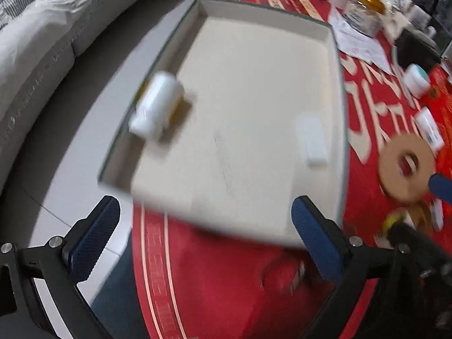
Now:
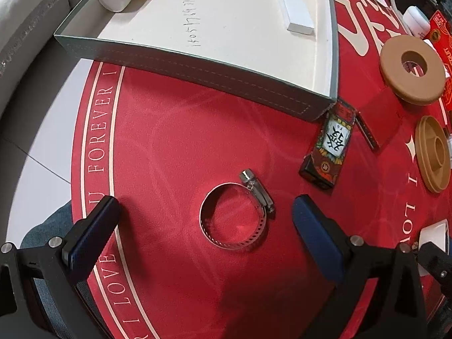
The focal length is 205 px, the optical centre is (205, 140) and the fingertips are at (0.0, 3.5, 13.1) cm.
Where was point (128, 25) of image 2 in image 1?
[165, 167]
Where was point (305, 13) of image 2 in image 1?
[322, 141]
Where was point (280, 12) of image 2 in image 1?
[300, 144]
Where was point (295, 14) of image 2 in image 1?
[313, 147]
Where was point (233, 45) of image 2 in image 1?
[262, 194]
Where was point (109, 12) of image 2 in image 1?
[140, 141]
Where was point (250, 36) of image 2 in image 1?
[276, 180]
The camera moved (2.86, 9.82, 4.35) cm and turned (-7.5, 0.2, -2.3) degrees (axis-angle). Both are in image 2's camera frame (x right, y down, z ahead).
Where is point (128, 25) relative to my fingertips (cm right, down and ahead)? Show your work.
Match in image 1: (165, 167)
Lens distortion: too large to triangulate
Depth ≈ 15.2 cm
Right of the camera ≈ -6.8 cm
Down from the camera ≈ -10.2 cm
From the fingertips = (right, down, depth) − fingertips = (-6.8, -10.2, 15.2) − (0.0, 3.5, 13.1) = (-6.8, -13.7, 2.1) cm
Between the fingers? no
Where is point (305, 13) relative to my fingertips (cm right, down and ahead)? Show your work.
Match in image 1: (322, 141)
Lens distortion: too large to triangulate
Depth ≈ 13.9 cm
Right of the camera ≈ 8.9 cm
Down from the camera ≈ -11.2 cm
From the fingertips = (right, down, depth) − fingertips = (8.9, -11.2, 13.9) − (0.0, 3.5, 13.1) = (8.9, -14.7, 0.8) cm
Between the fingers? no
